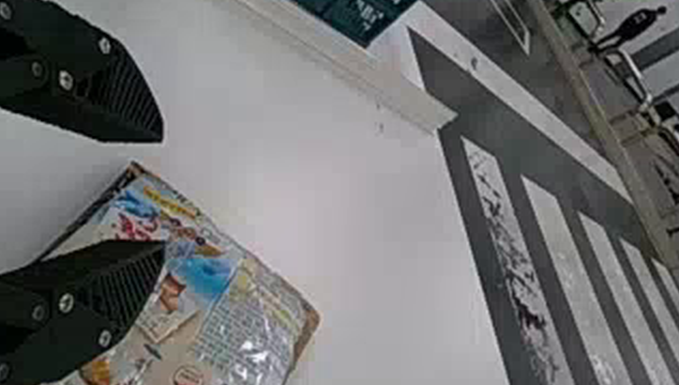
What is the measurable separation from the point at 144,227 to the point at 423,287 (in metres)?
0.32

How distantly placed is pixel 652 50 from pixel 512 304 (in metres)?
12.23

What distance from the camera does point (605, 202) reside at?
4.81 m

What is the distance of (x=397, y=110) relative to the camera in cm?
64.5

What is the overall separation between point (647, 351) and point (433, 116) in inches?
148.02

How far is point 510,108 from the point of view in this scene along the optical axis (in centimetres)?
396.8

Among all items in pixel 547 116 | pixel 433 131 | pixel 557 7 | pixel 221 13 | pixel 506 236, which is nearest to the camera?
pixel 221 13

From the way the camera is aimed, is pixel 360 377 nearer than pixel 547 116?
Yes

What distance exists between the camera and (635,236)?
5.01m

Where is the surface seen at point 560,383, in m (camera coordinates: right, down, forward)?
(1.062, 0.927, 2.304)

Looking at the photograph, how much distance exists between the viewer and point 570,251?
3.34 meters

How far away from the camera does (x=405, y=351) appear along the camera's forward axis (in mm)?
427

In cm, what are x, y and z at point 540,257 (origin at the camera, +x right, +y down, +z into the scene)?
(120.9, 39.4, 287.2)

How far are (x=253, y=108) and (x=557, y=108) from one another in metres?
5.58

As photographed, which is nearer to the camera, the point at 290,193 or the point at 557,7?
the point at 290,193

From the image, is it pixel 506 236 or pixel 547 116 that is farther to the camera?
pixel 547 116

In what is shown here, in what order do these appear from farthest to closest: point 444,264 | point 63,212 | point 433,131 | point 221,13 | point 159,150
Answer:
point 433,131 > point 444,264 > point 221,13 > point 159,150 > point 63,212

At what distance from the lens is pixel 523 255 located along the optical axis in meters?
2.72

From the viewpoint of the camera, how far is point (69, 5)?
0.34 meters

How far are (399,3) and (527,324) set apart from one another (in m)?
2.15

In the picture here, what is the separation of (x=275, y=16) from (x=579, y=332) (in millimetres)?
2865

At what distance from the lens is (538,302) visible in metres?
2.56

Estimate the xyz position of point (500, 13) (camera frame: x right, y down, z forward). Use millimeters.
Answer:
(1898, -2128, 5596)
